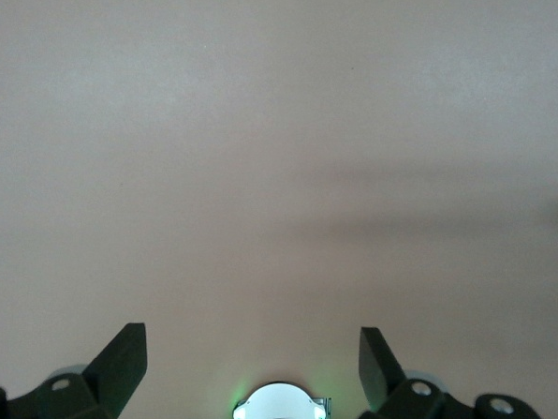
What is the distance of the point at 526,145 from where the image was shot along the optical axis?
2.097 feet

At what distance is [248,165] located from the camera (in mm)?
633

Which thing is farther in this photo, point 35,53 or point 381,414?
point 35,53

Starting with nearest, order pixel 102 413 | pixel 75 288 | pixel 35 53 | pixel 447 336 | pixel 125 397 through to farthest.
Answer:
pixel 102 413
pixel 125 397
pixel 35 53
pixel 75 288
pixel 447 336

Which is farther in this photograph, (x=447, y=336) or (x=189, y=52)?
(x=447, y=336)

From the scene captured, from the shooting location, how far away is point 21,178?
2.055ft

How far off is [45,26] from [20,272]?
43.4 centimetres

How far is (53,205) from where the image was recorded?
64.0 centimetres

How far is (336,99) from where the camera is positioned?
61.1 cm

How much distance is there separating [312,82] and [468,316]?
21.42 inches

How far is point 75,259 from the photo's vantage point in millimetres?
665

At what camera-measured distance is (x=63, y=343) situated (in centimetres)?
70.7

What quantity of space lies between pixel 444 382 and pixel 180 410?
554mm

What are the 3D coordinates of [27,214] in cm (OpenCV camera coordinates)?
(-45.1, 0.8, 64.2)

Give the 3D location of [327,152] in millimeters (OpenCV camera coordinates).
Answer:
(84, -99, 631)

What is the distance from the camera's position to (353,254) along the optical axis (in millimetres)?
679

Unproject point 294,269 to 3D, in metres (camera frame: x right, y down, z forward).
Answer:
(0.029, 0.112, 0.683)

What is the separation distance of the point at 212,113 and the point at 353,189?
0.277 meters

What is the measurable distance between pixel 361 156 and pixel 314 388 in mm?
483

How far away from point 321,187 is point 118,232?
1.236ft

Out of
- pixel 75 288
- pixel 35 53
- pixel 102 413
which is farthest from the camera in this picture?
pixel 75 288

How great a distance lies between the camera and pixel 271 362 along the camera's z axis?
73.0cm
